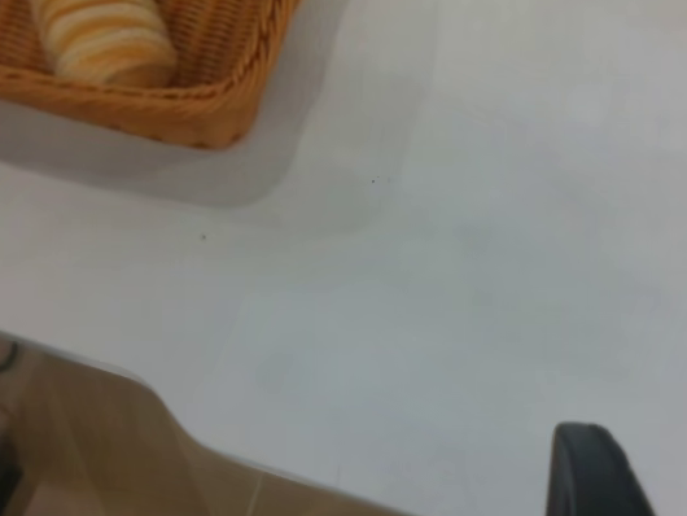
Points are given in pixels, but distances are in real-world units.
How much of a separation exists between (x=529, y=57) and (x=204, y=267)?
24.1 cm

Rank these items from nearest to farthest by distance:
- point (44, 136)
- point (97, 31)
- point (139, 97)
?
point (139, 97), point (97, 31), point (44, 136)

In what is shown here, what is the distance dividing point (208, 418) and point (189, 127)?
149 mm

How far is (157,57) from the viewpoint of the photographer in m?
0.425

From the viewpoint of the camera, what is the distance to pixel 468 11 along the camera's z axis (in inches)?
20.17

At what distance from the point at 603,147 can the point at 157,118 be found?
0.259m

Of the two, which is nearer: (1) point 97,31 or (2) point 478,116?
(1) point 97,31

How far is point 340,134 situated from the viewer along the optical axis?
0.473 m

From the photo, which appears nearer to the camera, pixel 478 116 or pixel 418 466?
pixel 418 466

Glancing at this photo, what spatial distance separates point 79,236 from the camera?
44.4cm

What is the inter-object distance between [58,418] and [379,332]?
45.83 inches

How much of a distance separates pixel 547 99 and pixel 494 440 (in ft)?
0.703

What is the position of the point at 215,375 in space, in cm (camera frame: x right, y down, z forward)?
(-6.7, 6.2, 41.3)

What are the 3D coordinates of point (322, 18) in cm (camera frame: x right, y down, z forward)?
(-1.3, -15.1, 50.7)

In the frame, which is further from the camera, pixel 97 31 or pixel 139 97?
pixel 97 31

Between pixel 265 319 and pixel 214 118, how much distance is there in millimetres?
109

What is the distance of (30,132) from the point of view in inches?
18.50

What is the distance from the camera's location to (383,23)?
506 millimetres

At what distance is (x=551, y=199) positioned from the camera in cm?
45.8

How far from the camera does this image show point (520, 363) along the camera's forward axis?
16.46 inches

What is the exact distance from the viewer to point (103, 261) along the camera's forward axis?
1.439ft

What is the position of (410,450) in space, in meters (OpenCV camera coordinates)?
(0.034, 0.098, 0.399)

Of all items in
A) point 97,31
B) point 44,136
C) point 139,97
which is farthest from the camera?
point 44,136
